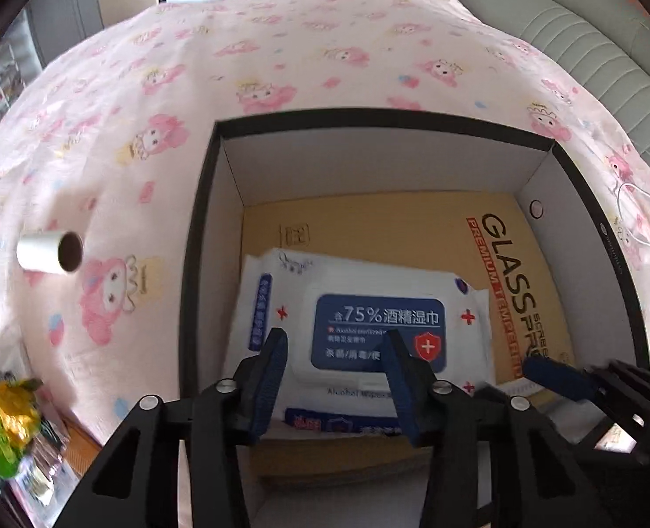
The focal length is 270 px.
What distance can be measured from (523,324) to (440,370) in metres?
0.106

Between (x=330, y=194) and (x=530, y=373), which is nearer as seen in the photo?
(x=530, y=373)

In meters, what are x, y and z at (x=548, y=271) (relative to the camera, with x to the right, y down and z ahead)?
(0.213, 0.006, 0.192)

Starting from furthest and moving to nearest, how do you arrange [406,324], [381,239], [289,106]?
1. [289,106]
2. [381,239]
3. [406,324]

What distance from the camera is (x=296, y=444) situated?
0.139 m

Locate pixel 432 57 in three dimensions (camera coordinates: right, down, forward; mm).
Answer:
(185, -364, 341)

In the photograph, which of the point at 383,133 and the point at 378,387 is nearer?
the point at 378,387

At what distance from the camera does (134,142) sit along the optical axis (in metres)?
0.244

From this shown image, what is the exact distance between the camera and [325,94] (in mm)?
303

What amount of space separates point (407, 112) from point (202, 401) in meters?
0.192

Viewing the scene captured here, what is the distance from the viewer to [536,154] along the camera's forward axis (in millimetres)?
182

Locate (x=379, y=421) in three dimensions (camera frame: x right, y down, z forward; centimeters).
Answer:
(2.7, 8.1, 12.0)

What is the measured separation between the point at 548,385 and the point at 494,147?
7.38 inches

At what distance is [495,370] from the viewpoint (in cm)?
15.5

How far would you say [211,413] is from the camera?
62mm

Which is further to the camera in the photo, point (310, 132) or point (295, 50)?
point (295, 50)

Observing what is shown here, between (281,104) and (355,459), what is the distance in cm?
36.3

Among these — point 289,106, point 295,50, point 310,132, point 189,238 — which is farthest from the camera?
point 295,50

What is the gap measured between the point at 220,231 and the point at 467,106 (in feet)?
1.182

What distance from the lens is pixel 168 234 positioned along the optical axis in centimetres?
20.6

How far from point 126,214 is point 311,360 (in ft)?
0.744

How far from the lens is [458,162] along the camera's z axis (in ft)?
0.645

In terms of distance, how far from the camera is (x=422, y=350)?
0.432 feet
